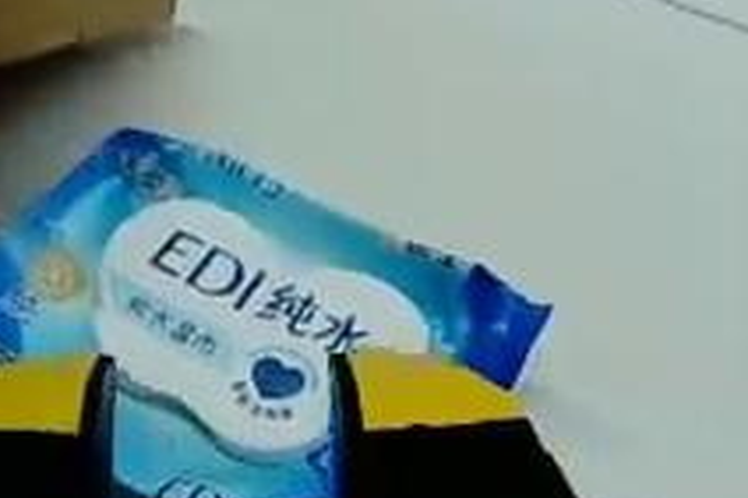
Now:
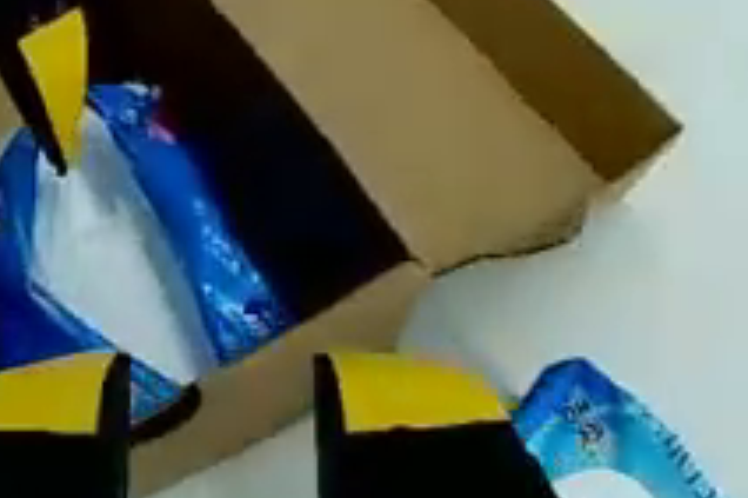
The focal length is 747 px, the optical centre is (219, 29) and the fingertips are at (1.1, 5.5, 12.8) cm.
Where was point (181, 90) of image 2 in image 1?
out of view
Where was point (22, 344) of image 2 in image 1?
out of view
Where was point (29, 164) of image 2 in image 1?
out of view
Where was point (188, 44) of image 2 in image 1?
out of view
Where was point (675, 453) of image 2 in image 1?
[234, 168]
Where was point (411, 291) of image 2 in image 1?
out of view
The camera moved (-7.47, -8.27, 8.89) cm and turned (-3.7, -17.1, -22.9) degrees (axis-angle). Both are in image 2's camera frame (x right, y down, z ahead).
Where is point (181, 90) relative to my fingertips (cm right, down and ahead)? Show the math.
Match in image 1: out of view, so can't triangulate
Depth ≈ 26.8 cm
Right of the camera = (x − centre x) × depth ÷ focal length = (181 − 219) × 26.8 ÷ 747 = -1.4 cm
Down from the camera = (y − centre y) × depth ÷ focal length = (90 − 29) × 26.8 ÷ 747 = 2.2 cm
From the fingertips = (right, down, depth) − fingertips = (-1.4, 2.2, 26.8) − (1.1, 5.5, 12.8) = (-2.5, -3.3, 14.0) cm
Between the fingers? no
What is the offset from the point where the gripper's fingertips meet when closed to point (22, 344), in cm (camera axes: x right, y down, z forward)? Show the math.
Match in image 1: out of view, so can't triangulate
Depth ≈ 18.6 cm
Right of the camera ≈ -5.4 cm
Down from the camera ≈ 8.6 cm
From the fingertips = (right, down, depth) − fingertips = (-5.4, 8.6, 18.6) − (1.1, 5.5, 12.8) = (-6.5, 3.1, 5.8) cm
Between the fingers? no
